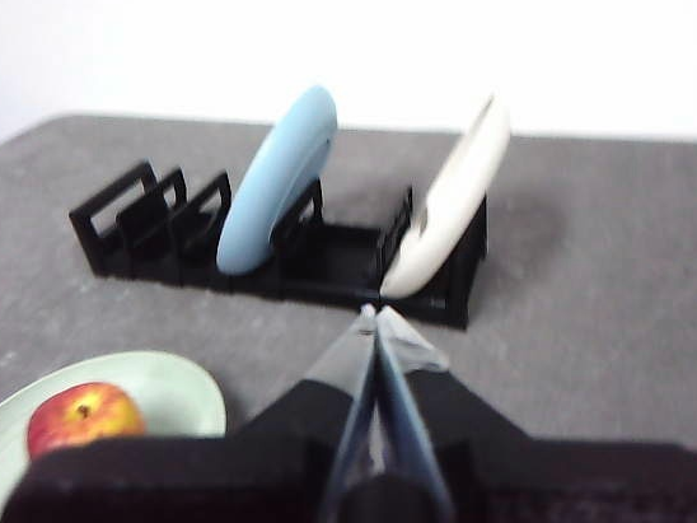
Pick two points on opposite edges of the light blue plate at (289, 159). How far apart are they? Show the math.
True size ≈ 18.2 cm
Edge pixels: (222, 271), (329, 95)
Apparent size = sqrt((329 - 222)^2 + (271 - 95)^2) = 206 px
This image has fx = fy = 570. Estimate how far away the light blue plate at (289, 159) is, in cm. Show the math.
Distance = focal length * true size / apparent size = 570 * 18.2 / 206 = 50.4 cm
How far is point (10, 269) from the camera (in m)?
0.636
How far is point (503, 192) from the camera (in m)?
0.679
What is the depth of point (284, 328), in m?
0.515
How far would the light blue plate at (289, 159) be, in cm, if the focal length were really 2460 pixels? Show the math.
Distance = focal length * true size / apparent size = 2460 * 18.2 / 206 = 217.3 cm
